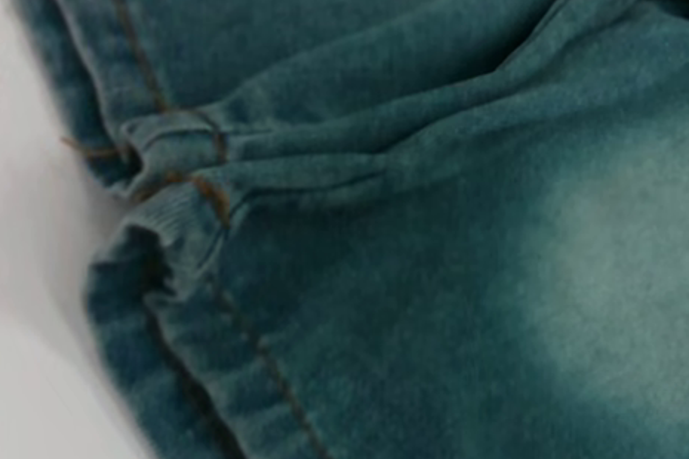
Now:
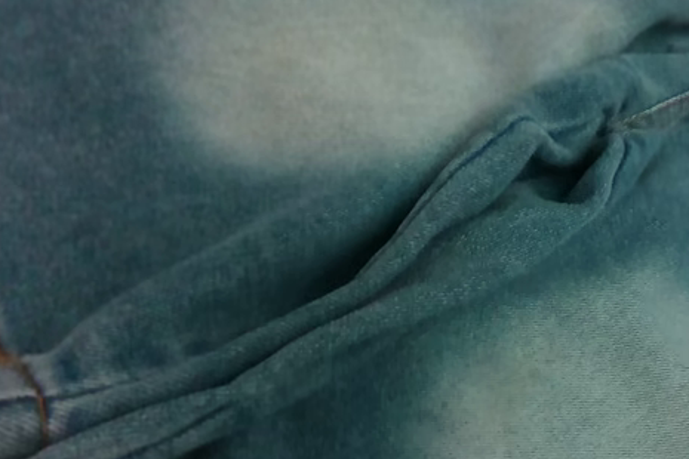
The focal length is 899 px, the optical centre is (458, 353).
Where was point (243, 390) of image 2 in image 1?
[398, 159]
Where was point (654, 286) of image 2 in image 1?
out of view
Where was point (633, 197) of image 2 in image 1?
out of view
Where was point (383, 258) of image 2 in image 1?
[516, 54]
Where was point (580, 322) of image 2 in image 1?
out of view
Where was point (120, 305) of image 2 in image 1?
[279, 71]
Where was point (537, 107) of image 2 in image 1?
out of view
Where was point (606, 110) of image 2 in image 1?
out of view
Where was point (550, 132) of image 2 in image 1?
out of view
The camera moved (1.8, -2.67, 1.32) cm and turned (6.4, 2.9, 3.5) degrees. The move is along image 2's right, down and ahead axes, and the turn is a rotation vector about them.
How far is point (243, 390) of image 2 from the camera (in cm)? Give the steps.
Match in image 1: (398, 159)
Lens distortion: small
Without the rotation = (398, 159) rotated by (-6.4, -2.9, -3.5) degrees = (345, 267)
Disparity in y = 267 - 390 = -123 px
Pixels from centre = 267 - 353 = -86 px
Depth = (focal length * move down - pixels from centre * move ahead) / disparity = (899 * (-2.67) - (-86) * 1.32) / (-123) = (-2400.33 - (-113.52)) / (-123) = -2286.81 / (-123) = 18.6 cm
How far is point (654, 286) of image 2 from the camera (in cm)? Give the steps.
Match in image 1: out of view, so can't triangulate
Estimated depth ≈ 30.8 cm
